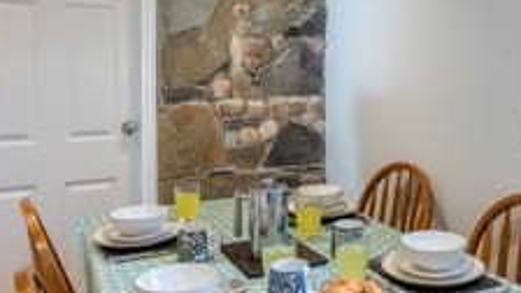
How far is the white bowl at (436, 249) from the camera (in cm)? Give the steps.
Endpoints: (397, 251), (466, 252)
Physical size ~ 16.1 cm
Apparent size = sqrt((466 - 397)**2 + (252 - 251)**2) = 69 px
Focal length ~ 580 px
Distance = focal length * physical size / apparent size = 580 * 16.1 / 69 = 135.3 cm
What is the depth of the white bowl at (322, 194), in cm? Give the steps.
Endpoints: (295, 195), (343, 195)
Physical size ~ 16.8 cm
Apparent size = 343 - 295 = 48 px
Distance = focal length * physical size / apparent size = 580 * 16.8 / 48 = 203.0 cm
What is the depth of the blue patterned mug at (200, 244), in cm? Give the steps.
Endpoints: (176, 242), (219, 242)
Physical size ~ 11.7 cm
Apparent size = 219 - 176 = 43 px
Distance = focal length * physical size / apparent size = 580 * 11.7 / 43 = 157.8 cm
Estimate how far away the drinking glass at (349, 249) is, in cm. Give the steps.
Endpoints: (347, 218), (353, 280)
Physical size ~ 14.4 cm
Apparent size = sqrt((353 - 347)**2 + (280 - 218)**2) = 62 px
Distance = focal length * physical size / apparent size = 580 * 14.4 / 62 = 134.7 cm
